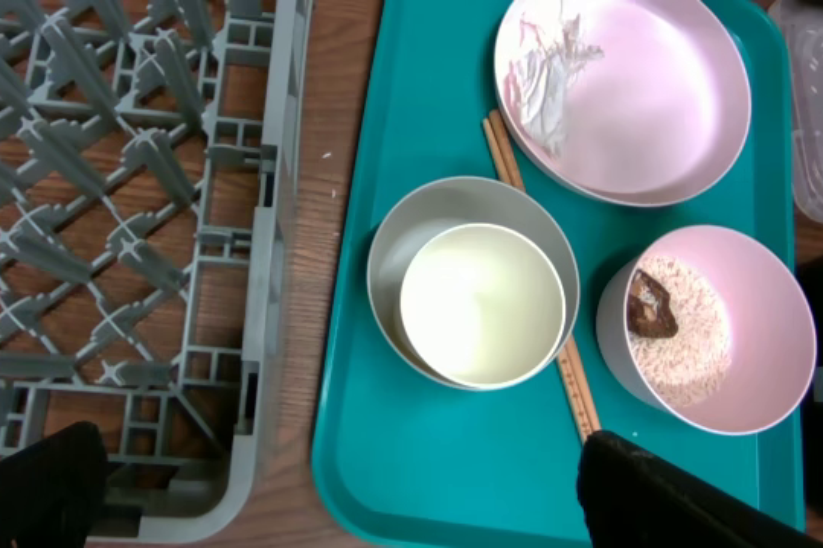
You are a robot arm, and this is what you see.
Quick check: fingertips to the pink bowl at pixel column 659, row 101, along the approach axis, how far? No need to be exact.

About 0.31 m along the axis.

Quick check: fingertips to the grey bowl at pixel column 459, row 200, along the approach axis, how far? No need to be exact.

About 0.21 m along the axis.

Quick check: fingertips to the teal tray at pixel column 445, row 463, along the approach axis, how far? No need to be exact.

About 0.15 m along the axis.

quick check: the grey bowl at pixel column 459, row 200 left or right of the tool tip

That's right.

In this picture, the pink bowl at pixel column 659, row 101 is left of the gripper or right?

My answer: right.

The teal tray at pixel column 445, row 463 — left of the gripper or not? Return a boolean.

false

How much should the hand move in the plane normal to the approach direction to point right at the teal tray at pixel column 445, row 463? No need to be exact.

The gripper should go 0.06 m to the right and 0.16 m down.

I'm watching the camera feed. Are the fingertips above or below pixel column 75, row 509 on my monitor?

The fingertips appear above pixel column 75, row 509 in the image.

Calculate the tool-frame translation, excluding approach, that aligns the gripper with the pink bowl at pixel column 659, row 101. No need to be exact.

The in-plane displacement from the gripper axis to the pink bowl at pixel column 659, row 101 amounts to 0.23 m to the right and 0.03 m up.

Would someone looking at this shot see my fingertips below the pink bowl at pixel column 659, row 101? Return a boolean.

True.

